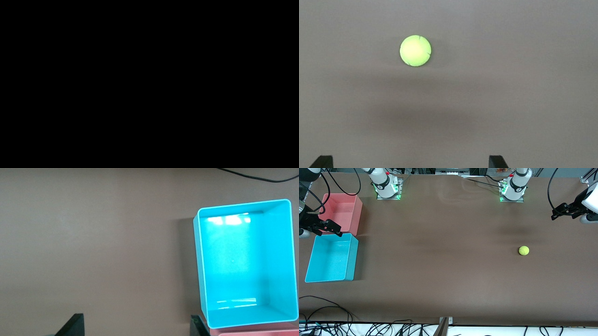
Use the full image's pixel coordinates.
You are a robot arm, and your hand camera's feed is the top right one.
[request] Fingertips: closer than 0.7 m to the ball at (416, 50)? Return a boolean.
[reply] true
